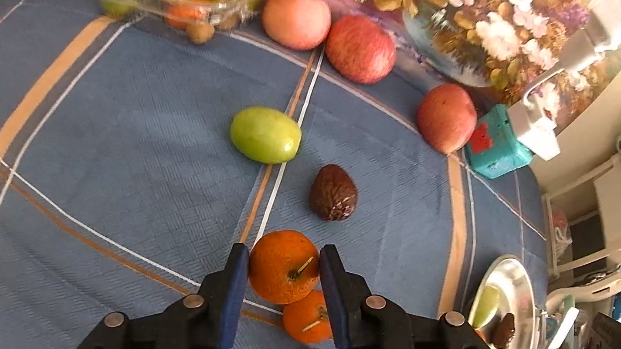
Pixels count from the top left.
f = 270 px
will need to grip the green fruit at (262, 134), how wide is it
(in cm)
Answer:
about 4.9 cm
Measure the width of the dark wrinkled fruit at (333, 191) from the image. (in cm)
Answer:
about 3.4 cm
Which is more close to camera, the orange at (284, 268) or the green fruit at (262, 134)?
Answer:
the orange
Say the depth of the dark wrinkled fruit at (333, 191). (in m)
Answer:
about 0.180 m
